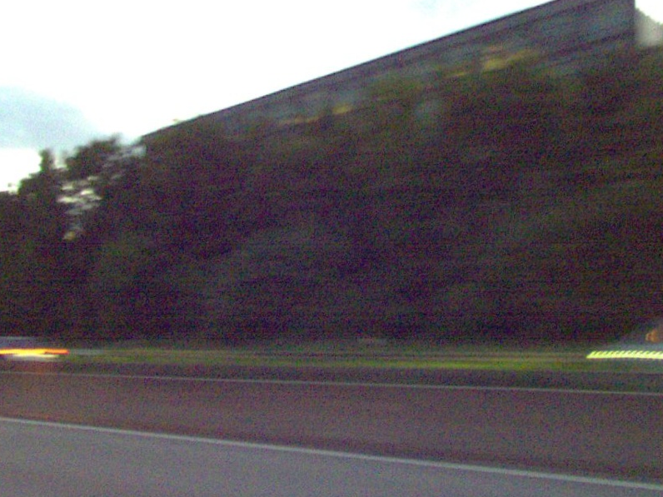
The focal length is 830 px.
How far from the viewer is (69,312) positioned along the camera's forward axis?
192 ft

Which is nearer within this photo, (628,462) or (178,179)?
(628,462)

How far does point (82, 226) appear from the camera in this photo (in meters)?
64.3

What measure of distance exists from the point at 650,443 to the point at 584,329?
27084 mm

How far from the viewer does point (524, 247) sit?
37.3 metres

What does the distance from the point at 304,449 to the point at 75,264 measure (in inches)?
2053

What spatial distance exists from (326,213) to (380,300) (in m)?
8.97

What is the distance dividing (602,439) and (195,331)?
4405 cm

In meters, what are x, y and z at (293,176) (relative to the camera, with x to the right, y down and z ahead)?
(-2.46, -4.32, 52.40)

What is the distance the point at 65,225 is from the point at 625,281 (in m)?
40.7

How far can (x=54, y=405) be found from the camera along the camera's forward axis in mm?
15503

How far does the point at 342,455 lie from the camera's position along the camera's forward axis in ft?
34.5

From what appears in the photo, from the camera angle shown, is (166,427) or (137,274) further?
(137,274)

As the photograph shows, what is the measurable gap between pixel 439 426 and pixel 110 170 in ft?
179

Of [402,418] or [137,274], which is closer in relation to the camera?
[402,418]

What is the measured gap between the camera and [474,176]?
4453cm

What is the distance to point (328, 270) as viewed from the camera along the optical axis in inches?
1837

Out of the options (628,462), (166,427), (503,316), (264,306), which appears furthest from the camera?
(264,306)

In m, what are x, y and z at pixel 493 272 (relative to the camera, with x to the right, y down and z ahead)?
(7.21, 1.09, 38.15)

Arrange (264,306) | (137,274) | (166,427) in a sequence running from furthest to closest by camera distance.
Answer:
(137,274) → (264,306) → (166,427)

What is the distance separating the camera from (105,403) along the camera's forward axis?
14622mm

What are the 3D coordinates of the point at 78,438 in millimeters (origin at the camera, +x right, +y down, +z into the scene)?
(-3951, 2875, 12524)

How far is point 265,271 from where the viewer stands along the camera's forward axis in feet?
156
